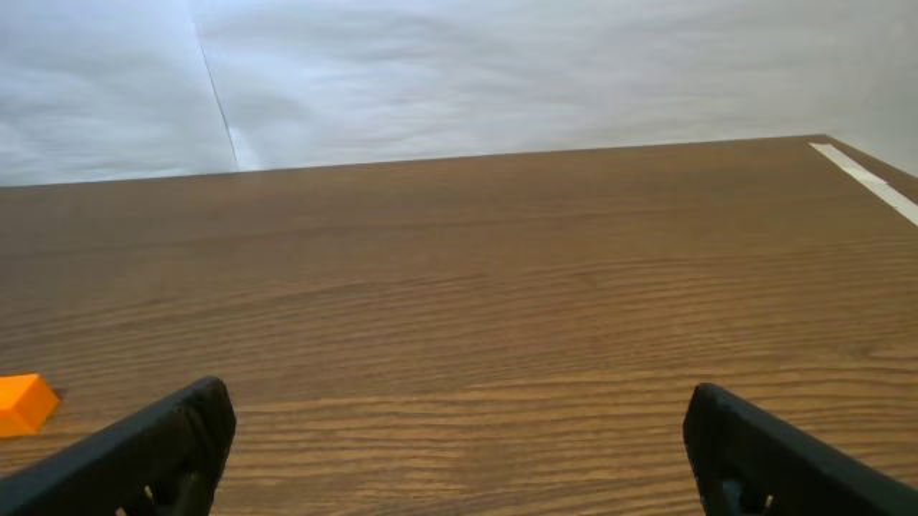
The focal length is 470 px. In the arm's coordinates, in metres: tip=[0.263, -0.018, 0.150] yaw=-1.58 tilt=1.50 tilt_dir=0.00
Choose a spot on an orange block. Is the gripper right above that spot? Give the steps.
Orange block: at (30, 400)
Where the gripper would land: below the image
Gap right in the image ≈ -0.271 m
Gap up in the image ≈ 0.124 m
Image right, in the arm's axes = (cos(yaw), sin(yaw)) = (cos(-1.58), sin(-1.58)) = (-0.009, -1.000)
Image up, in the arm's axes = (-sin(yaw), cos(yaw)) = (1.000, -0.009)
Move = gap right × image right + gap up × image up = -0.271 × (-0.009, -1.000) + 0.124 × (1.000, -0.009) = (0.126, 0.270) m
Goal = tip + move = (0.263, -0.018) + (0.126, 0.270) = (0.389, 0.252) m
Length of the move = √(0.126² + 0.270²) = 0.298 m
Lined up (within 0.02 m)? 0.298 ≥ 0.02, so no
